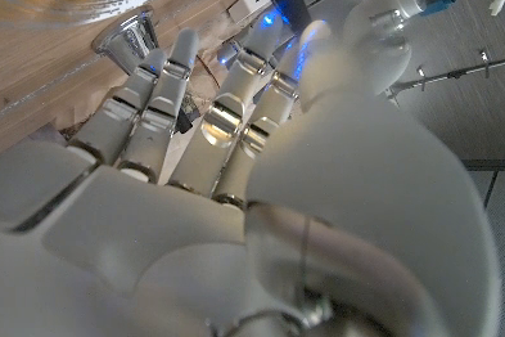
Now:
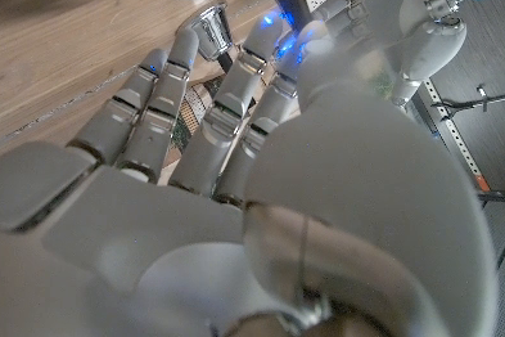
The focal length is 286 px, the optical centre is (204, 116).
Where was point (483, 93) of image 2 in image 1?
[422, 73]
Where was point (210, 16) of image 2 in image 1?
[132, 26]
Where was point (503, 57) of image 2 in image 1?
[439, 40]
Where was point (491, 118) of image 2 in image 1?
[428, 97]
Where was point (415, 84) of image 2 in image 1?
hidden
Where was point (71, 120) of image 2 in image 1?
out of view
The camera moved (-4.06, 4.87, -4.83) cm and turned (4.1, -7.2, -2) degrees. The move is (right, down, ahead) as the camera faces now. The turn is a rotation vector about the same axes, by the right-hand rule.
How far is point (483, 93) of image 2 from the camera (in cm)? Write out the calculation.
Same point in image 1: (422, 73)
Lens distortion: small
Corrected for the turn = (422, 73) rotated by (-4.1, 7.2, 2) degrees = (484, 99)
Parallax in y = 99 - 93 = 6 px, too small to triangulate
Depth by eye ~ 166.5 cm
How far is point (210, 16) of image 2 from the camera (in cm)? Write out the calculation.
Same point in image 1: (132, 26)
Lens distortion: small, but non-square pixels can throw off triangulation
Depth by eye ~ 34.4 cm
